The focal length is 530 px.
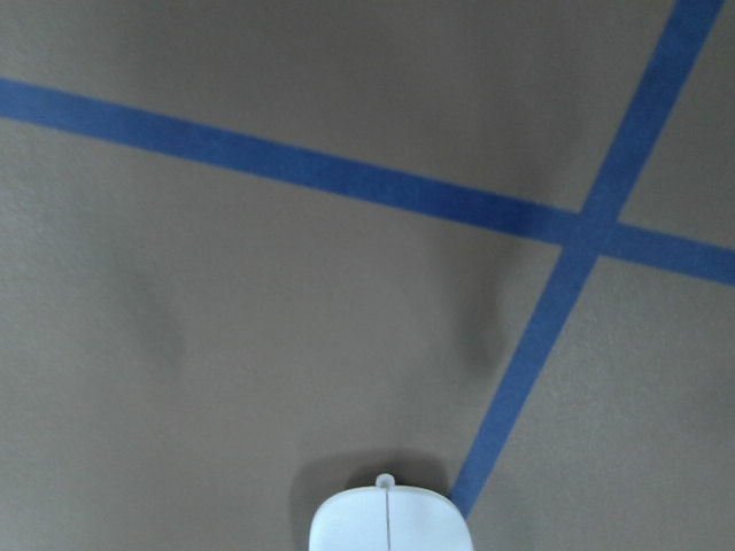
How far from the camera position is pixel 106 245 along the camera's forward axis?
0.148 meters

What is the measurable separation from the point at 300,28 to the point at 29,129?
0.074 meters

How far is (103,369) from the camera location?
6.59 inches

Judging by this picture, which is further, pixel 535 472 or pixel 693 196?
pixel 535 472

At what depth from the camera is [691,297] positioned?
0.482 ft

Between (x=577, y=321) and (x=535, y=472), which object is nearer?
(x=577, y=321)

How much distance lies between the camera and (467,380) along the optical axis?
0.536ft

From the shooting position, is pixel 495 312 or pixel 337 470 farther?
pixel 337 470

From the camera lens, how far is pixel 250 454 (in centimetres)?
18.1

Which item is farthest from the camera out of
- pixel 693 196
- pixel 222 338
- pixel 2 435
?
pixel 2 435

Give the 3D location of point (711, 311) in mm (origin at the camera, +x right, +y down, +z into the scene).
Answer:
(96, 9, 148)

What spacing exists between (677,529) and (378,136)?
0.174m

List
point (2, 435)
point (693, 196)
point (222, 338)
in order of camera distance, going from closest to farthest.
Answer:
point (693, 196) → point (222, 338) → point (2, 435)

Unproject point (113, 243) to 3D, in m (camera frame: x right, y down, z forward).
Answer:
(-0.070, -0.009, 0.147)

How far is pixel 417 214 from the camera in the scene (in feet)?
0.457

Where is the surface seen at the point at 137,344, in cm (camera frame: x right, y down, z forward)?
(-7.0, 2.1, 16.3)

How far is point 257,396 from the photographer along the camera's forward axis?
0.170 metres

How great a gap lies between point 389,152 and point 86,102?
0.075 meters

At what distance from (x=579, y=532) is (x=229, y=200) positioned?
16.7 centimetres

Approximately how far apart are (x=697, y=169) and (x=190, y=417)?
0.163 meters

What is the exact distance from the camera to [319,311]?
154mm

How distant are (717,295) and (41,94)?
0.183 m

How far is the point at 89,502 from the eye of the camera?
0.644ft
